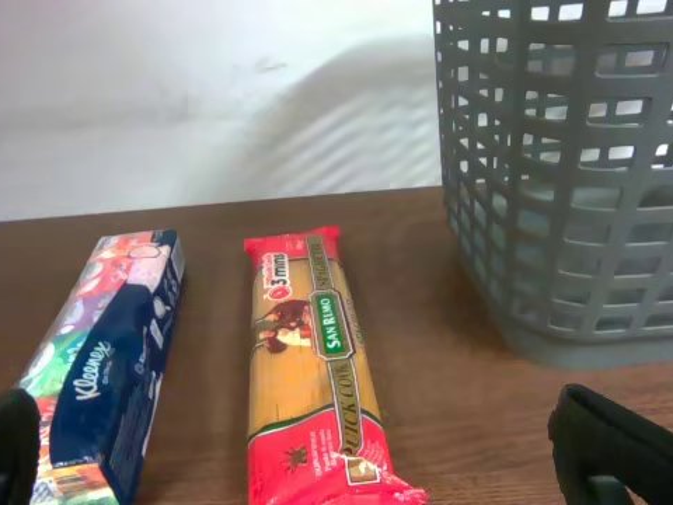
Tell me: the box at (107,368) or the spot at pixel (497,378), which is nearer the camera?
The box at (107,368).

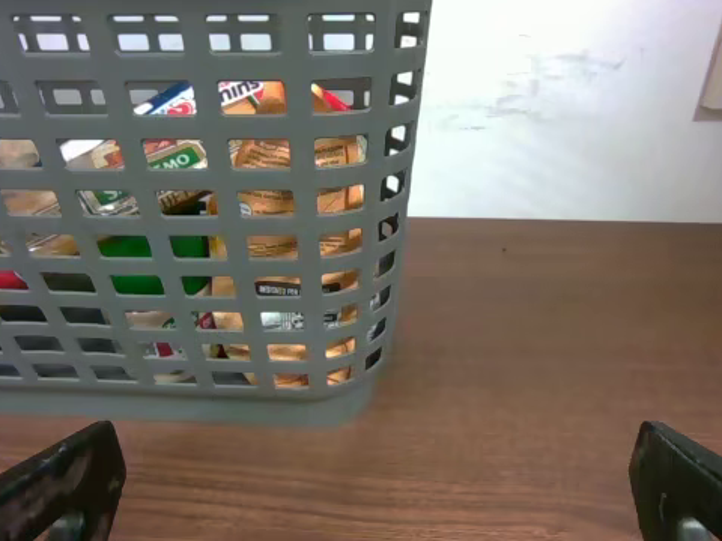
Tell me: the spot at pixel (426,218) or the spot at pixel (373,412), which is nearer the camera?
The spot at pixel (373,412).

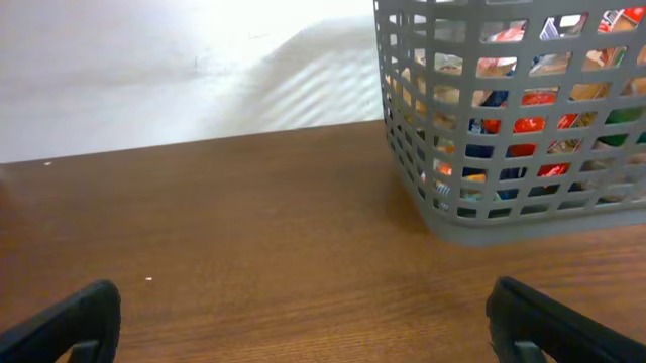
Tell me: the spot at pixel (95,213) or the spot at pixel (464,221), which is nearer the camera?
The spot at pixel (464,221).

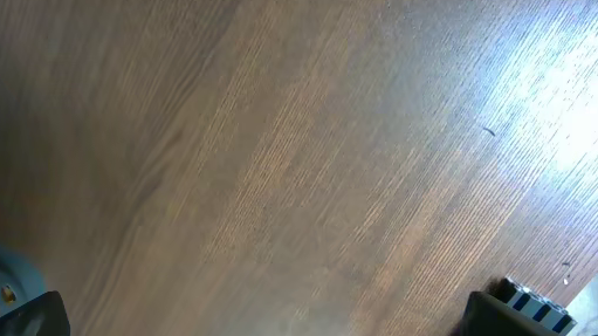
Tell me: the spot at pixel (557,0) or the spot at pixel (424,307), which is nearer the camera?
The spot at pixel (557,0).

